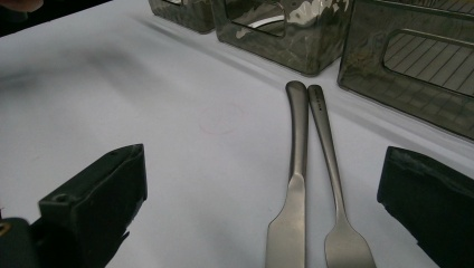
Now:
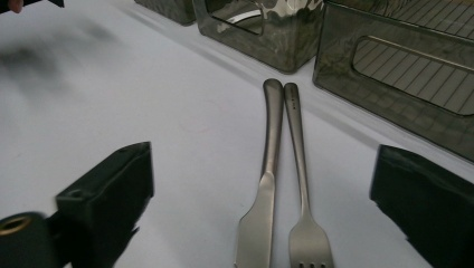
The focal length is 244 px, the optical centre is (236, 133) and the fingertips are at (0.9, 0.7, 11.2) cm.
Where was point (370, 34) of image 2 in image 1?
[405, 26]
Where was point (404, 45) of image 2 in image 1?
[443, 35]
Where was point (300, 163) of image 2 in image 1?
[331, 165]
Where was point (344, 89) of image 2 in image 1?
[373, 90]
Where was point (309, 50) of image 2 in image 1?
[332, 52]
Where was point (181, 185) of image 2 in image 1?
[202, 189]
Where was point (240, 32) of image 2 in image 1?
[261, 37]
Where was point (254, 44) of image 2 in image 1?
[275, 47]
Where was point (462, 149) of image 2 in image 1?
out of view
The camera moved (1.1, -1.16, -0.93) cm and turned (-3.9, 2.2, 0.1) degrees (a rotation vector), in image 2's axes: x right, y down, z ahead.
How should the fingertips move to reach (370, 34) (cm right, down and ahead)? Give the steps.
In image 1: (405, 26)
Lens distortion: small
Corrected for the turn = (405, 26) rotated by (3.9, -2.2, -0.1) degrees = (396, 8)
Disparity in x = 396 - 370 = 26 px
Pixels from centre = 396 - 236 = 160 px
Depth = (focal length × move right - pixels from centre × move ahead) / disparity = (244 × 1.1 - 160 × (-0.93)) / 26 = (268.4 - (-148.8)) / 26 = 417.2 / 26 = 16.0 cm
Right of the camera ≈ 8.9 cm
Down from the camera ≈ -6.6 cm
Offset = (right, down, depth) - fingertips = (8.9, -6.6, 16.0) - (0.9, 0.7, 11.2) = (8.0, -7.3, 4.8) cm
Between the fingers? no
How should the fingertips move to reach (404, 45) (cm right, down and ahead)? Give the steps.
In image 1: (443, 35)
Lens distortion: small
Corrected for the turn = (443, 35) rotated by (3.9, -2.2, -0.1) degrees = (433, 18)
Disparity in x = 433 - 404 = 29 px
Pixels from centre = 433 - 236 = 197 px
Depth = (focal length × move right - pixels from centre × move ahead) / disparity = (244 × 1.1 - 197 × (-0.93)) / 29 = (268.4 - (-183.21)) / 29 = 451.61 / 29 = 15.6 cm
Right of the camera ≈ 10.8 cm
Down from the camera ≈ -5.8 cm
Offset = (right, down, depth) - fingertips = (10.8, -5.8, 15.6) - (0.9, 0.7, 11.2) = (9.9, -6.5, 4.4) cm
Between the fingers? no
